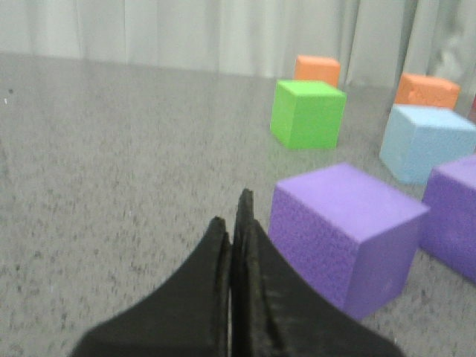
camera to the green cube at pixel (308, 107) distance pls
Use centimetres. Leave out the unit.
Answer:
38.8
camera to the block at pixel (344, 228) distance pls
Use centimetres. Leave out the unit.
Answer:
17.1
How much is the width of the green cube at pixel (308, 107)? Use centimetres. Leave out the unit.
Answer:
8.1
